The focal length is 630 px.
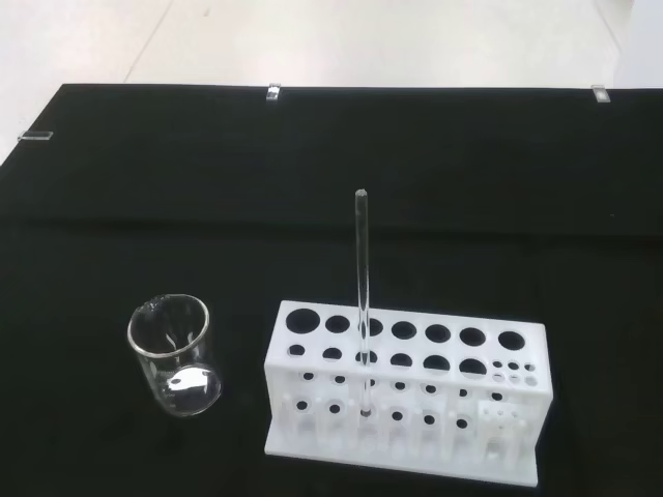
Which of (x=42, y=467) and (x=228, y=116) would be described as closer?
(x=42, y=467)

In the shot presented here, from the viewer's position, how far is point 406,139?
0.896 m

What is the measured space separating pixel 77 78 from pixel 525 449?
0.934 meters

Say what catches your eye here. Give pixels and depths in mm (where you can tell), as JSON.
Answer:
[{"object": "rack", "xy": [408, 414], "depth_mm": 562}, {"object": "beaker", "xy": [176, 355]}]

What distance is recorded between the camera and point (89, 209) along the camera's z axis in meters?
0.796

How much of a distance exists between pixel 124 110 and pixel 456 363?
691mm

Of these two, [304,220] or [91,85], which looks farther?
[91,85]

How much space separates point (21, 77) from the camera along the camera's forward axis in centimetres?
104.9

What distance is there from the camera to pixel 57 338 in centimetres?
64.9

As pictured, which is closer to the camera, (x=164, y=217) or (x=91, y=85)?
(x=164, y=217)

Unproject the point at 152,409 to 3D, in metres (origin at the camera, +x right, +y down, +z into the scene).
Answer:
(-0.167, 0.148, 0.586)

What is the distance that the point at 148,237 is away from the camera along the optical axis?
29.76 inches

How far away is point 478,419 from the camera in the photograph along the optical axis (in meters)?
0.523

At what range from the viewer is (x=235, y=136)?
35.89 inches

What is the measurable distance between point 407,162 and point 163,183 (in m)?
0.326

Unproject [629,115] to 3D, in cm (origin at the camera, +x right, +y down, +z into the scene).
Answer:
(42.7, -19.5, 92.6)

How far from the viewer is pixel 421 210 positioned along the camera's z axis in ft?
2.564

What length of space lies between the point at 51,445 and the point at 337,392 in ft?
0.847
